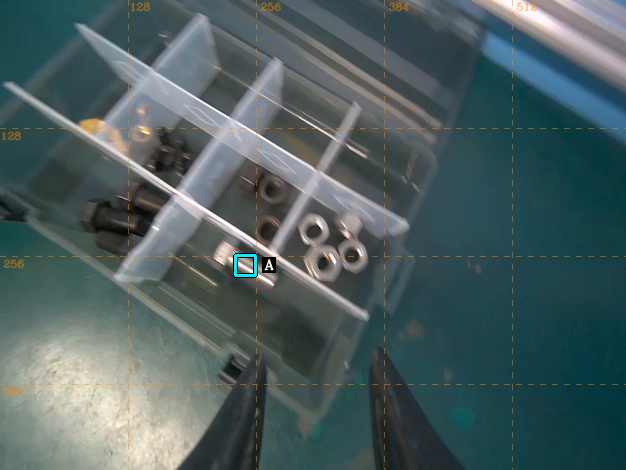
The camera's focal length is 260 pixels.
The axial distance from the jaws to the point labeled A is 11 cm.
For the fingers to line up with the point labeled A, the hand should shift 5 cm to the left.
